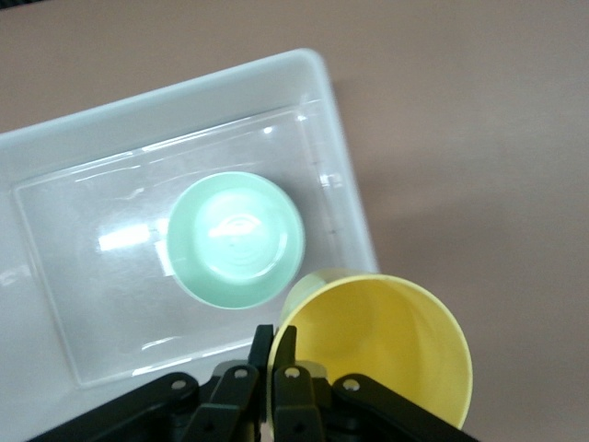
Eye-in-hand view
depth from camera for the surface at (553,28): From where the picture was taken, the surface at (553,28) is about 34.5 centimeters away.
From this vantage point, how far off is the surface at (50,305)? The camera depth at the surface at (50,305) is 35.4 centimeters.
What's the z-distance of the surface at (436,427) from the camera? The range from the camera to the surface at (436,427) is 9.1 centimeters.
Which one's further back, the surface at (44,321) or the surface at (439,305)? Between the surface at (439,305) and the surface at (44,321), the one that lies farther from the camera is the surface at (44,321).
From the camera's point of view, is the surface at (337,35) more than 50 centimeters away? no
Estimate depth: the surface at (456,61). From where the picture was taken, the surface at (456,61) is about 34.5 centimeters away.
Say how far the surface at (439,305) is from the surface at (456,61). In the real scene, the surface at (439,305) and the surface at (456,61) are separated by 29.3 centimeters, point to point.
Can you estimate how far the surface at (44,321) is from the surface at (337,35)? The straight-line distance between the surface at (337,35) and the surface at (44,321) is 40.5 centimeters.
